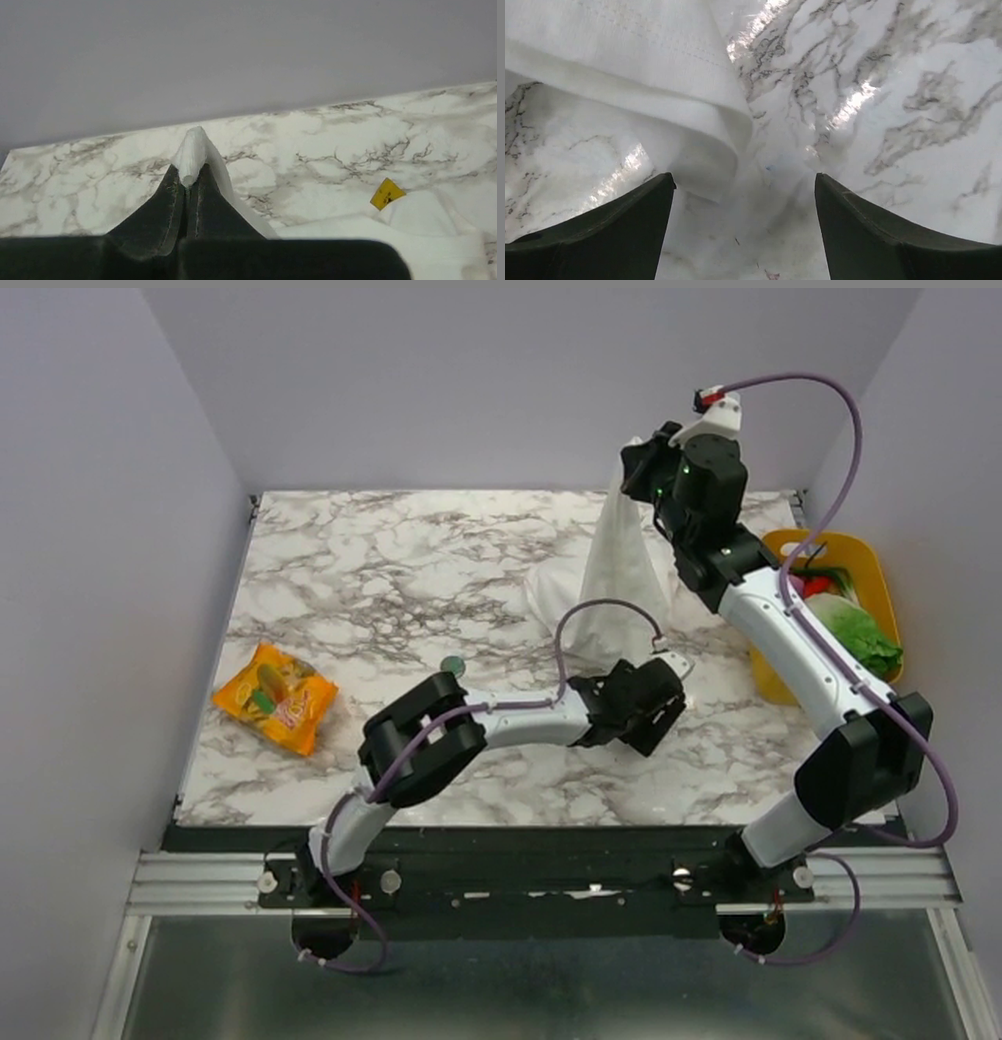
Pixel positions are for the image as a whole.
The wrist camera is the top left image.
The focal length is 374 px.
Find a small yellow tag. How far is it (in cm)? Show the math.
Position in the image: (387, 193)
Opposite edges: (377, 208), (396, 185)
Span in pixels = √((396 - 377)² + (208 - 185)²) = 30 px
Actual span ≈ 3.7 cm
Distance = focal length × actual span / span in pixels = 374 × 3.7 / 30 = 46.1 cm
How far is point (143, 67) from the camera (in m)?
0.561
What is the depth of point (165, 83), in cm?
58.5
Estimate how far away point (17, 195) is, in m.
0.739
